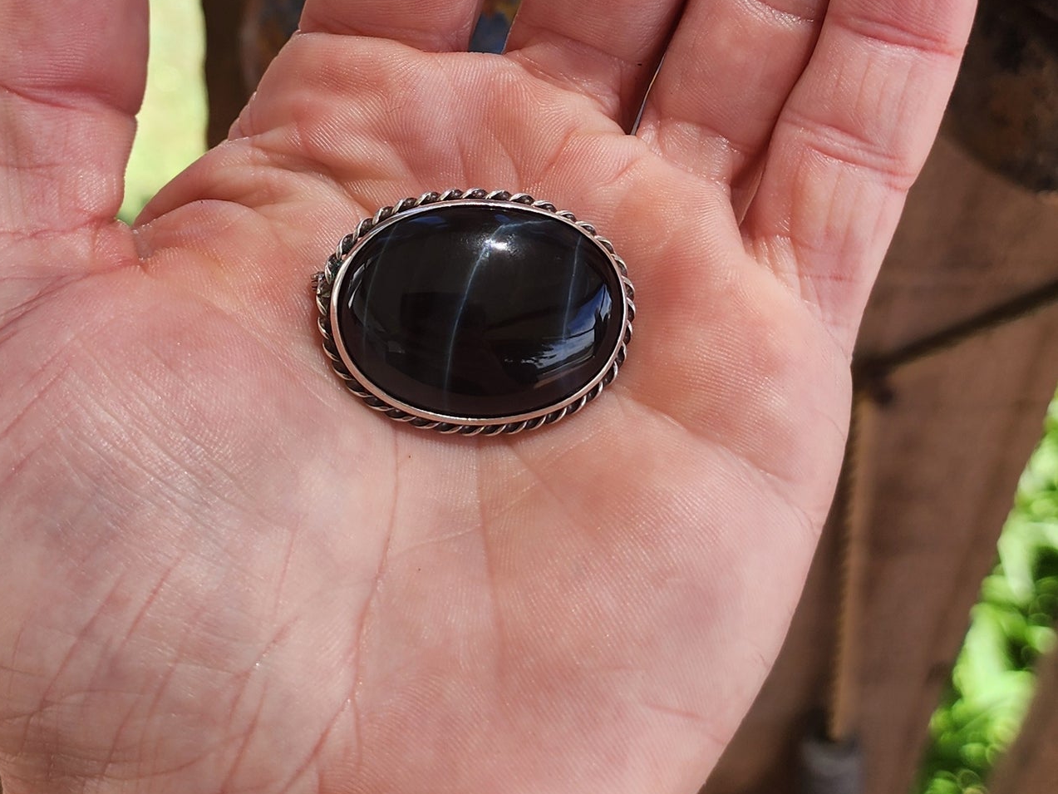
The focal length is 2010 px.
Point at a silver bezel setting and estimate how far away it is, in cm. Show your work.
Pixel: (424, 415)
Opposite edges: (316, 302), (632, 332)
Size in pixels = sqrt((632 - 316)^2 + (332 - 302)^2) = 317 px
Actual size ≈ 4.0 cm
Distance from the camera = focal length * actual size / size in pixels = 2010 * 4.0 / 317 = 25.4 cm
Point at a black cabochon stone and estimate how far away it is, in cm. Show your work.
Pixel: (480, 312)
Opposite edges: (331, 309), (624, 312)
Size in pixels = sqrt((624 - 331)^2 + (312 - 309)^2) = 293 px
Actual size ≈ 3.6 cm
Distance from the camera = focal length * actual size / size in pixels = 2010 * 3.6 / 293 = 24.7 cm
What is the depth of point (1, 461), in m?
0.24
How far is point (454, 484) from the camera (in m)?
0.25
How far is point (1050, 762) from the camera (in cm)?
35.5
